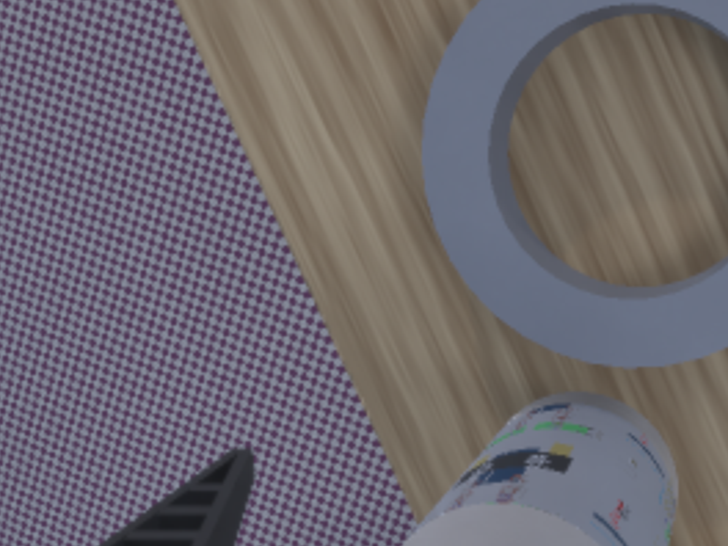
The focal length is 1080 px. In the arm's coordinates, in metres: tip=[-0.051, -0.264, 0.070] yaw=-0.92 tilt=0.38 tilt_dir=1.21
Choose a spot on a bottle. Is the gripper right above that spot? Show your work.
Bottle: at (536, 541)
Going straight down, the gripper lands at: (615, 331)
Offset right in the picture ≈ -0.002 m
Offset up in the picture ≈ -0.025 m
Picture right, in the arm's axes = (cos(yaw), sin(yaw)) = (cos(-0.92), sin(-0.92)) = (0.606, -0.796)
Picture up, in the arm's axes = (-sin(yaw), cos(yaw)) = (0.796, 0.606)
Move = offset right × picture right + offset up × picture up = -0.002 × (0.606, -0.796) + (-0.025) × (0.796, 0.606) = (-0.021, -0.014) m
Target = tip + move = (-0.051, -0.264) + (-0.021, -0.014) = (-0.072, -0.278) m
Distance to move = √((-0.021)² + (-0.014)²) = 0.025 m
Lined up (within 0.02 m)? 0.025 ≥ 0.02, so no
